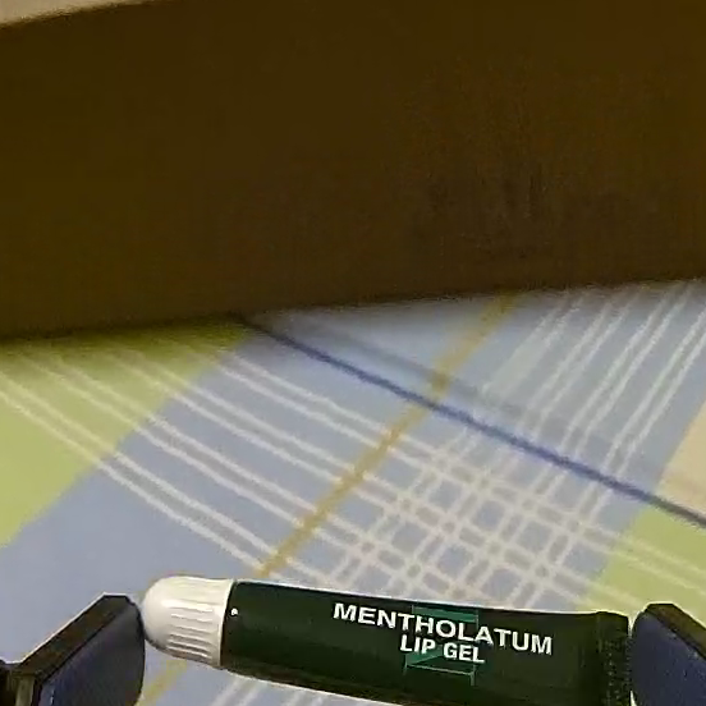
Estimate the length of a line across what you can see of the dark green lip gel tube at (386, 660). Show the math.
Actual span ≈ 1.5 cm
Edge pixels: (380, 700), (397, 600)
Apparent span = sqrt((397 - 380)^2 + (700 - 600)^2) = 101 px
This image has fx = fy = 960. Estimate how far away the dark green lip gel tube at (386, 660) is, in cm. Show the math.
Depth = focal length * actual span / apparent span = 960 * 1.5 / 101 = 14.3 cm
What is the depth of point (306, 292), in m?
0.318
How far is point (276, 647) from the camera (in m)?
0.132
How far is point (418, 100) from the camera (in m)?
0.267
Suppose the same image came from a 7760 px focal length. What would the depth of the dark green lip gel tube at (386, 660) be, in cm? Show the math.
Depth = focal length * actual span / apparent span = 7760 * 1.5 / 101 = 115.2 cm
